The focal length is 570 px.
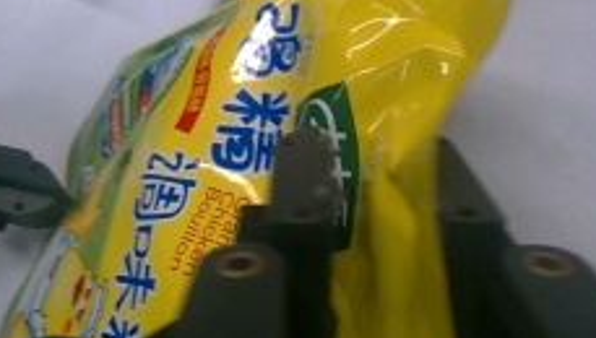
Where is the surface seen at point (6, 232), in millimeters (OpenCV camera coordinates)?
(-124, 27, 244)

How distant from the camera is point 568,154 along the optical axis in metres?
0.145

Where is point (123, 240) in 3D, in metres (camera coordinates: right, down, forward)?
(-0.042, 0.017, 0.138)

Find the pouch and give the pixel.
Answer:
(370, 66)

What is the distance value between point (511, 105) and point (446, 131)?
0.019m

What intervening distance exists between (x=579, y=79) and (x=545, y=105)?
1.1cm

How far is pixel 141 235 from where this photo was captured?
0.439ft

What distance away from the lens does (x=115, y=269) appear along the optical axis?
136mm

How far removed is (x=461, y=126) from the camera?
16.3 cm

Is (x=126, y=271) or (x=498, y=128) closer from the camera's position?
(x=126, y=271)

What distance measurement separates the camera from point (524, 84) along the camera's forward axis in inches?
6.26

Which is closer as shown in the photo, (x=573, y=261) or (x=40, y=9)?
(x=573, y=261)

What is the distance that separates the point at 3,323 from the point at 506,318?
0.205 metres

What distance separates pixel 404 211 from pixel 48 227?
165 millimetres

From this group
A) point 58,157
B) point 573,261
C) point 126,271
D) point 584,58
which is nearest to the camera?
point 573,261

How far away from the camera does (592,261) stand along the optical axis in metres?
0.131

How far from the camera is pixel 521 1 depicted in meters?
0.171

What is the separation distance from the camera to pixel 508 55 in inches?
6.50
